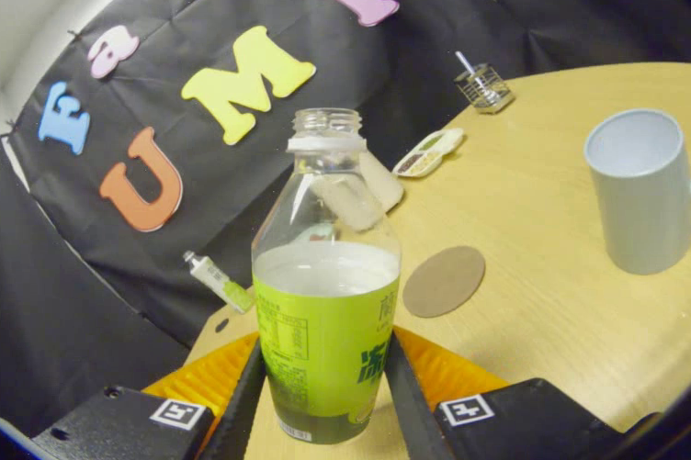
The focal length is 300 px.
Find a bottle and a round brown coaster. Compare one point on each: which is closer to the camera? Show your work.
Bottle: at (323, 277), depth ≈ 10.4 cm
Round brown coaster: at (425, 302), depth ≈ 27.8 cm
Depths: 10.4 < 27.8
Closer to the camera: bottle
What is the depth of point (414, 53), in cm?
69.6
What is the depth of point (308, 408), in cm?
11.1
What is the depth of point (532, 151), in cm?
34.5
